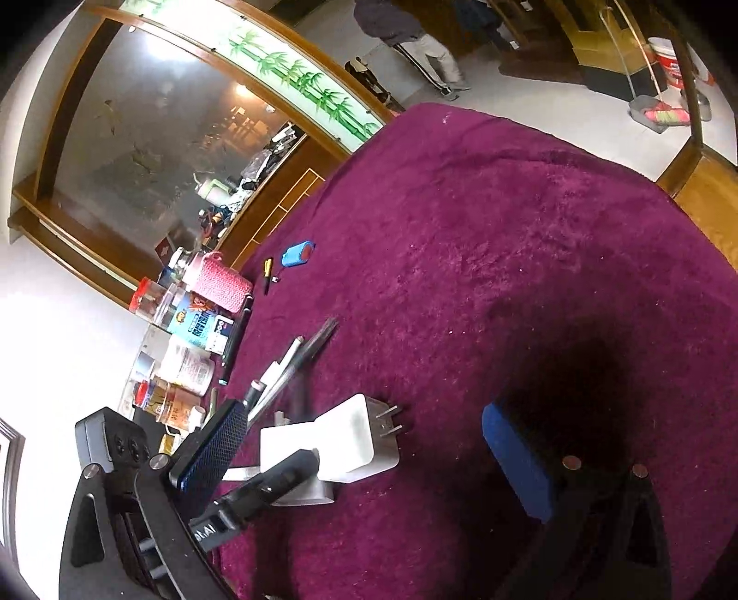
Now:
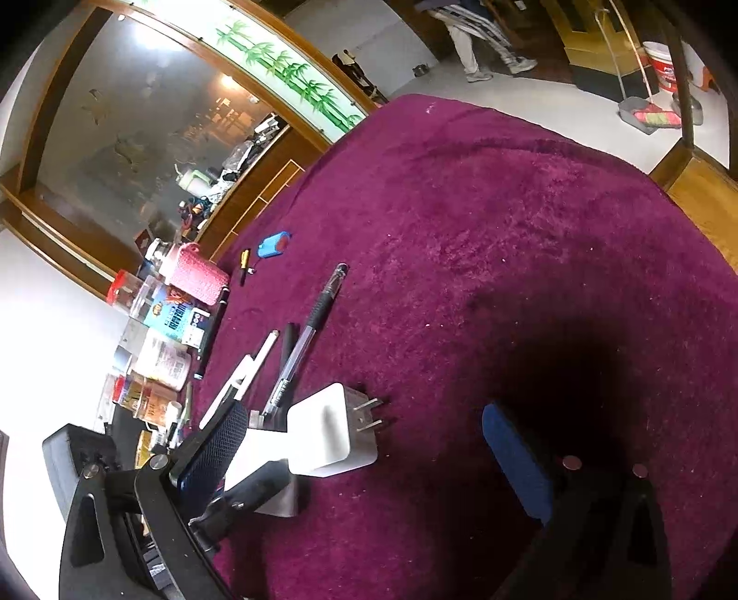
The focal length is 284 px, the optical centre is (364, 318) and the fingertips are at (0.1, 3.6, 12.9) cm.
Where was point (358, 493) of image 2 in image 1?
[384, 490]
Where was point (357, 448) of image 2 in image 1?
[380, 453]
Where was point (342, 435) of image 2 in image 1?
[367, 440]
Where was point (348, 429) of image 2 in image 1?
[371, 435]
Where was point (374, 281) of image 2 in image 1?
[399, 290]
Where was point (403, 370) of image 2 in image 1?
[428, 375]
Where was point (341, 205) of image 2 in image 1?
[362, 215]
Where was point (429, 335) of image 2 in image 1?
[451, 342]
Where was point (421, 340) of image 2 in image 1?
[444, 347]
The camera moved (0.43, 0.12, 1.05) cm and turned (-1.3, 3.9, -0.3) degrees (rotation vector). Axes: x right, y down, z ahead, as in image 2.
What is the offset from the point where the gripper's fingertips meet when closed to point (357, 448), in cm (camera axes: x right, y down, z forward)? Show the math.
In image 1: (380, 453)
Lens distortion: small
Corrected for the turn = (380, 453) rotated by (1.3, -3.9, 0.3) degrees = (360, 445)
Disparity in x = 360 - 357 = 3 px, too small to triangulate
Depth by eye: about 13.1 cm
Right of the camera: about -0.4 cm
Down from the camera: about 6.5 cm
Offset = (right, down, depth) - fingertips = (-0.4, 6.5, 13.1) - (0.1, 3.6, 12.9) = (-0.5, 2.9, 0.2) cm
If I closed now, would that point be between the fingertips? no
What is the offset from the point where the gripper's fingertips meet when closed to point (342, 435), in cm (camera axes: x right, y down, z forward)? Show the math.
In image 1: (367, 440)
Lens distortion: small
Corrected for the turn = (367, 440) rotated by (1.3, -3.9, 0.3) degrees = (347, 433)
Disparity in x = 347 - 342 = 5 px, too small to triangulate
Depth by eye: about 13.4 cm
Right of the camera: about -1.1 cm
Down from the camera: about 5.9 cm
Offset = (right, down, depth) - fingertips = (-1.1, 5.9, 13.4) - (0.1, 3.6, 12.9) = (-1.2, 2.3, 0.5) cm
If I closed now, would that point be between the fingertips? no
